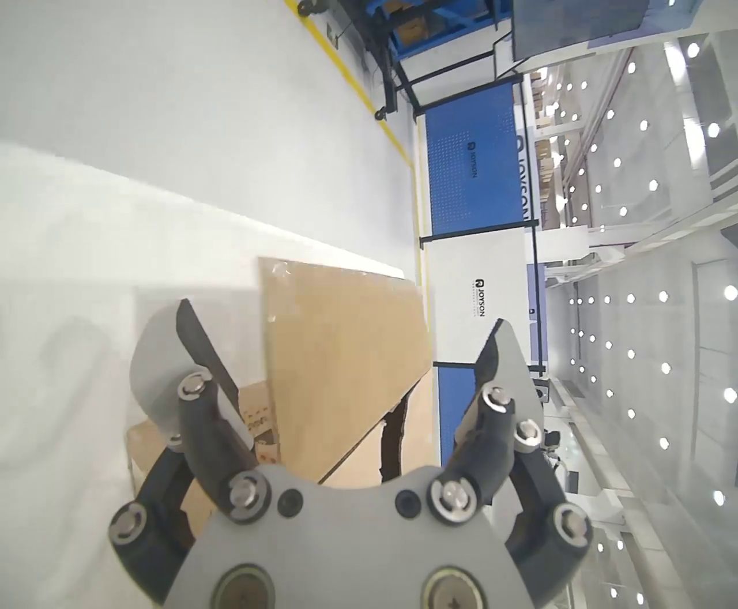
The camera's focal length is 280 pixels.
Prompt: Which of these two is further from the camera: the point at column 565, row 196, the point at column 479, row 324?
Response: The point at column 565, row 196

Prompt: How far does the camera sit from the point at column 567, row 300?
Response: 5.53 m

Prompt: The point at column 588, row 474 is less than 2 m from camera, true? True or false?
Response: False

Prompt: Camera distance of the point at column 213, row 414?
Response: 0.07 m

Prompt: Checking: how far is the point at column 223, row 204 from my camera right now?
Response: 0.97 m

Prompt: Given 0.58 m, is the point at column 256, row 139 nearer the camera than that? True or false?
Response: False

